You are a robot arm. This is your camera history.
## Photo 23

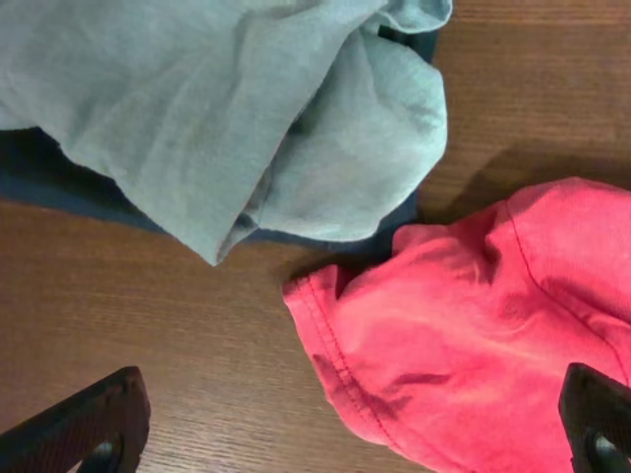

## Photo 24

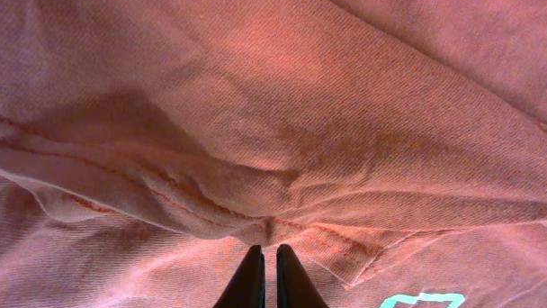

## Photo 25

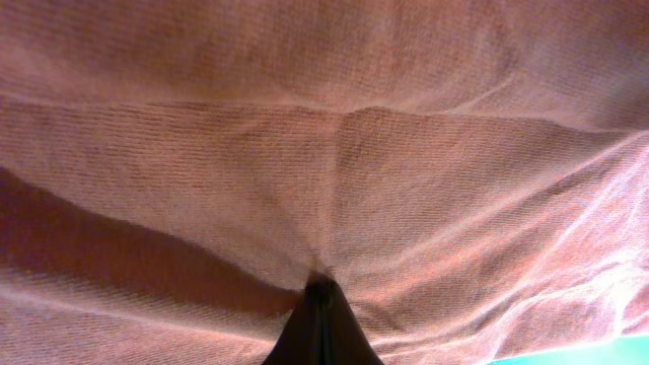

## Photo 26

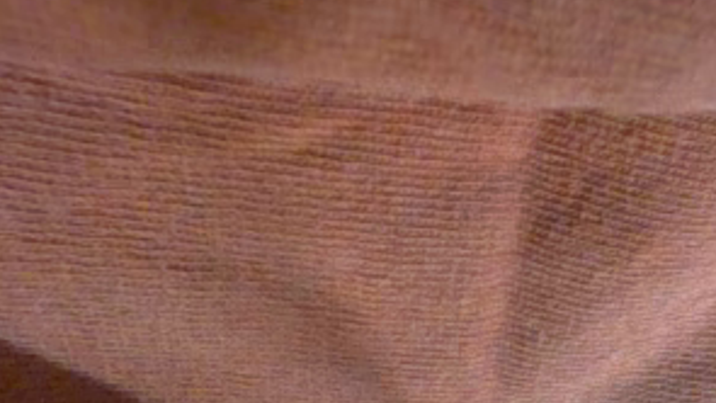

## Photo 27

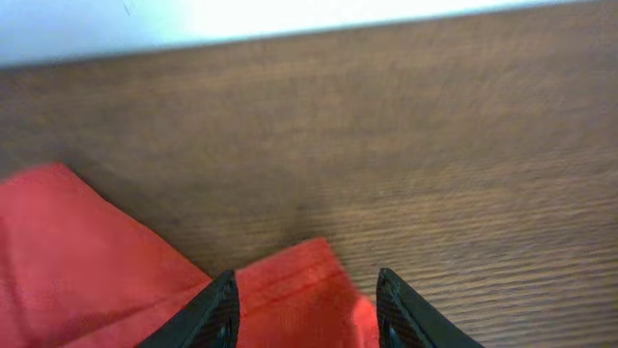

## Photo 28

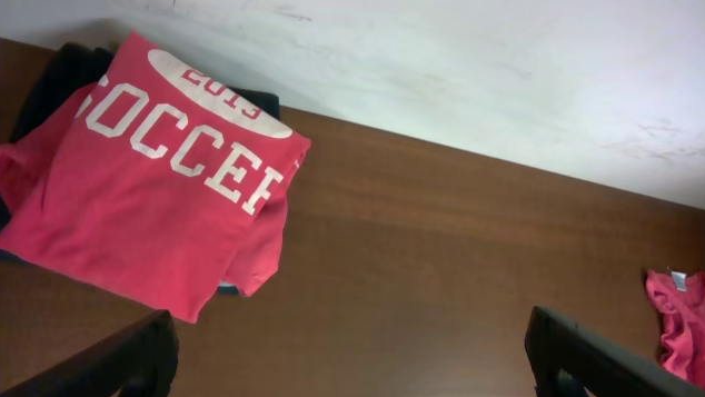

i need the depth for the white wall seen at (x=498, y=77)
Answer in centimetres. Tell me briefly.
Close to 43.0 cm.
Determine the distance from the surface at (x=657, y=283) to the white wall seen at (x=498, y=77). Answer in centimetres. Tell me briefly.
Estimated: 59.7 cm.
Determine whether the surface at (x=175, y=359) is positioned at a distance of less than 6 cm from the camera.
No
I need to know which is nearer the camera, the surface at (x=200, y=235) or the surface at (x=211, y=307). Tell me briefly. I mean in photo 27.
The surface at (x=211, y=307), I think.
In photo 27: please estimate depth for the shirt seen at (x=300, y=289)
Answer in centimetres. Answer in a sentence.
It's about 11.0 cm away.
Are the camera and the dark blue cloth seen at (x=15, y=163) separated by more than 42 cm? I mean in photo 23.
No
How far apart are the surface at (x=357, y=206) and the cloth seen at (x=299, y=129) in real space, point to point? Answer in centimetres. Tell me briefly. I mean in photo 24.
Straight line: 3.5 cm.
